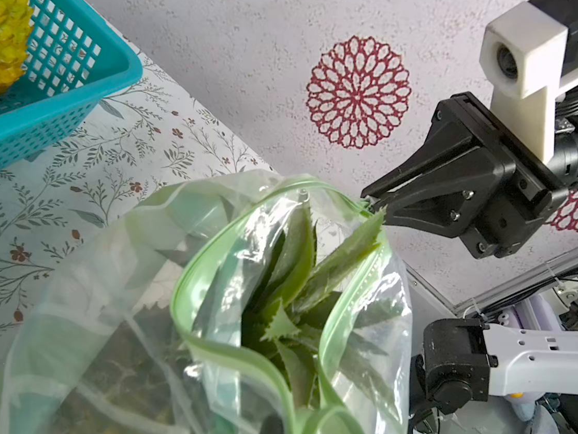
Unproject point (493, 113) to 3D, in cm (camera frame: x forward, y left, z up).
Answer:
(23.5, -13.7, 6.4)

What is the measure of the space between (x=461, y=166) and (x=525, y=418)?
71.9 cm

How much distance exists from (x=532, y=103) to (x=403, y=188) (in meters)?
0.082

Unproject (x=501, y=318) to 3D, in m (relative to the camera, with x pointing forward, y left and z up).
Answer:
(0.729, -0.456, -0.206)

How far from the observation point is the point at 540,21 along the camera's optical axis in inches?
6.76

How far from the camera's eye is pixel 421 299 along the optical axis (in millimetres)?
690

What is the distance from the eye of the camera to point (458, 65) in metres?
0.533

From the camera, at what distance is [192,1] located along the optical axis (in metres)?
0.572

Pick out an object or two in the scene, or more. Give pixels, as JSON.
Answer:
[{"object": "pineapple", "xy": [294, 283]}]

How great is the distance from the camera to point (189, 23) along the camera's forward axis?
1.939 feet

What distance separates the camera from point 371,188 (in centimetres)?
24.2

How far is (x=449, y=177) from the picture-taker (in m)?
0.218

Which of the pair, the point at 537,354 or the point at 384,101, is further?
the point at 384,101

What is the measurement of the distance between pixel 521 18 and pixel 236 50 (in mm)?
495

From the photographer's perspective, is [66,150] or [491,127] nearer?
[491,127]

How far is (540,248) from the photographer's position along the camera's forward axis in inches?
25.62

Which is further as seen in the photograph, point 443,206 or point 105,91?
point 105,91

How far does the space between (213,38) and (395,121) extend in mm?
331
